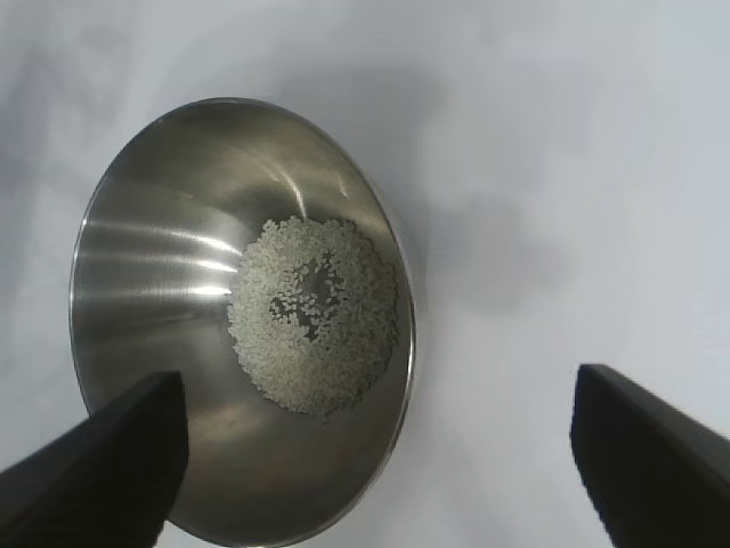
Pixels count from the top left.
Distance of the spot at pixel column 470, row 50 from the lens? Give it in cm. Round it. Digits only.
33
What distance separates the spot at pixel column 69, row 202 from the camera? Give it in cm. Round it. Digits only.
45
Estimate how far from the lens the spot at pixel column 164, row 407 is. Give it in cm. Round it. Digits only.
11
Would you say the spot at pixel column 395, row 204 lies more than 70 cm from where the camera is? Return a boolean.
false
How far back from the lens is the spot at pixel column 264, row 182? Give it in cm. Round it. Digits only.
33
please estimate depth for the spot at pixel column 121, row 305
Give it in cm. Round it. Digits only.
32
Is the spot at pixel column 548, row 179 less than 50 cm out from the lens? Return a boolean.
true
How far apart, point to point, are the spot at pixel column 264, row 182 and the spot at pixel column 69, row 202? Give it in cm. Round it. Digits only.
21
